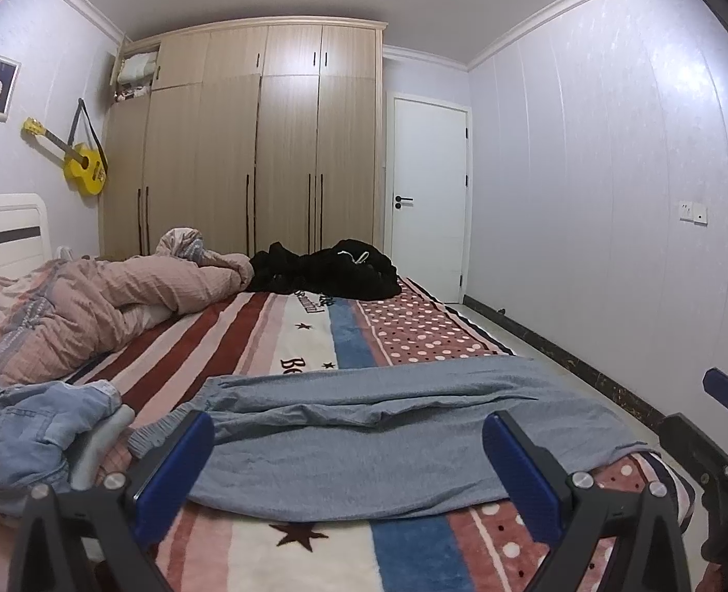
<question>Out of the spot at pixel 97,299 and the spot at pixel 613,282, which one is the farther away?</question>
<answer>spot at pixel 613,282</answer>
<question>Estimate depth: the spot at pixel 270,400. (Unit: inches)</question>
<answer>17.2</answer>
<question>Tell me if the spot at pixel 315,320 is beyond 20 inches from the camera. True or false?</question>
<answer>true</answer>
